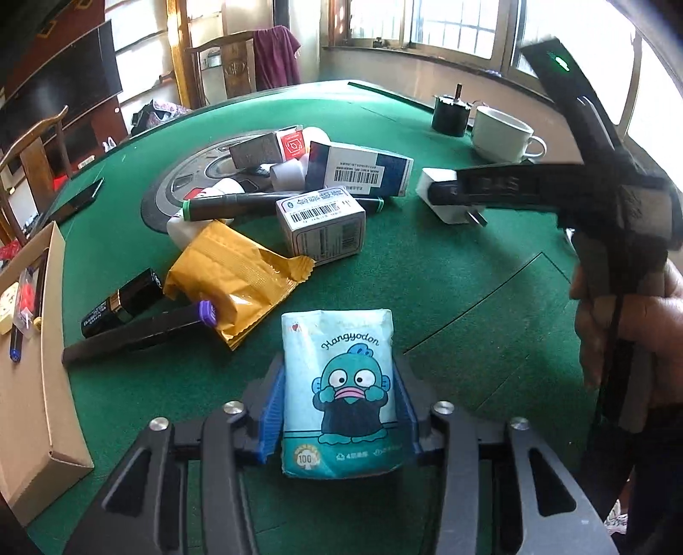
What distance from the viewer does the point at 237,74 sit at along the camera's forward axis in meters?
0.823

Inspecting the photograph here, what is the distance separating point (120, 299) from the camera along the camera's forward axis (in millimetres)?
127

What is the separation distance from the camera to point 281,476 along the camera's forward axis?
0.095 metres

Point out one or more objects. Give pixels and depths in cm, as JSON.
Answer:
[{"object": "green felt table", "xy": [448, 299], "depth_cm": 15.3}]

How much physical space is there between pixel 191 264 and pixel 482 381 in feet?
0.564

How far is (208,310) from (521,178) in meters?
0.154

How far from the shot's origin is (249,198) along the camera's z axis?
153 millimetres

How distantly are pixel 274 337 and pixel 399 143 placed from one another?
28.5 centimetres

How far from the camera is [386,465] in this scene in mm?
82

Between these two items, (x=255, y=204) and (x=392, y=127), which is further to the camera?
(x=392, y=127)

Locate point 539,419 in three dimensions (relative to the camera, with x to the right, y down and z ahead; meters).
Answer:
(0.115, 0.075, 0.104)

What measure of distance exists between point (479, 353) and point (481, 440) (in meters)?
0.080

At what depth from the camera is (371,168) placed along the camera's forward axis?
6.71 inches

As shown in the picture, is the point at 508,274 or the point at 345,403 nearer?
the point at 345,403

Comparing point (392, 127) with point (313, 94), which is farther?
point (313, 94)

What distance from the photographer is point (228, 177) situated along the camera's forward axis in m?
0.236

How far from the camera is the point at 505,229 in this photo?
0.198m

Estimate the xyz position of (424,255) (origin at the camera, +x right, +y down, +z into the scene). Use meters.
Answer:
(0.059, -0.023, 0.175)
